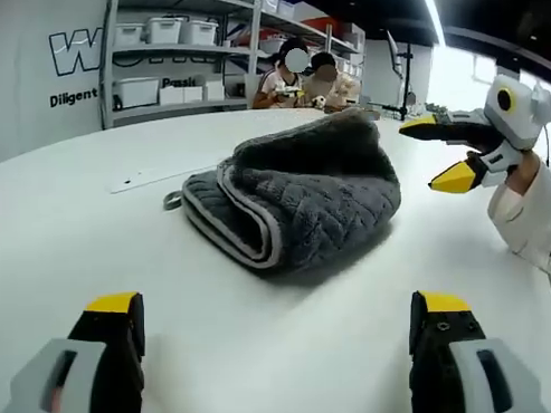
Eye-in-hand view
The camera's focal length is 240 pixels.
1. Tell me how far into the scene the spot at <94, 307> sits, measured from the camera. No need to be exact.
Close to 8 centimetres.
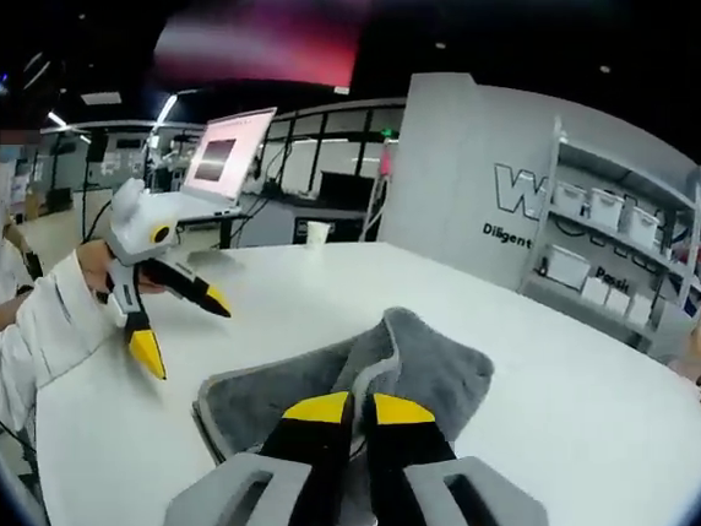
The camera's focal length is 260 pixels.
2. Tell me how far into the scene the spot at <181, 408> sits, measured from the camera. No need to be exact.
Close to 18 centimetres.
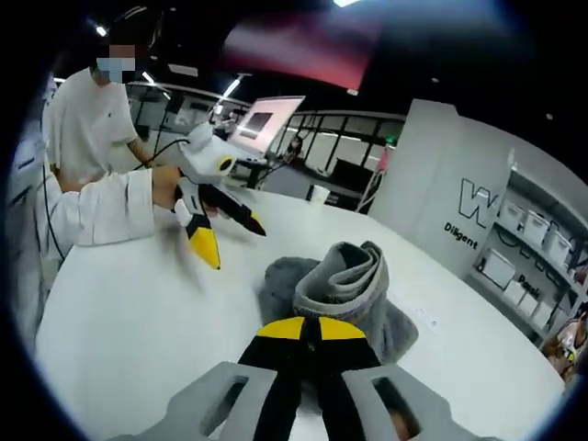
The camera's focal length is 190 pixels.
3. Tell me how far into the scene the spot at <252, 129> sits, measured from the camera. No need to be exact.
Close to 64 centimetres.
